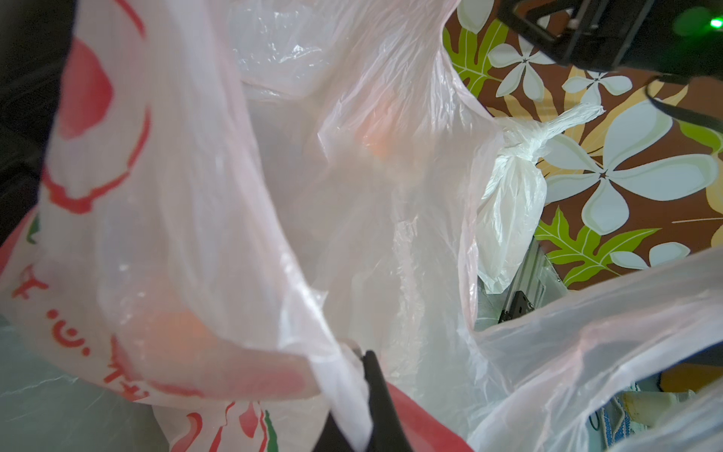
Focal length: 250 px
Along the camera's viewing axis, the point at (x=510, y=154) is 15.6 inches out.
Seen from the camera, the point at (x=602, y=205) lies at a depth of 21.5 inches.
The point at (x=559, y=261) and the point at (x=588, y=176) sit about 8.9 inches from each other.
Along the camera's viewing axis, the point at (x=514, y=68) is 21.0 inches out.
Of the point at (x=657, y=120) and the point at (x=588, y=176), nearest the camera position is the point at (x=657, y=120).
The point at (x=559, y=261) is at a depth of 26.0 inches.
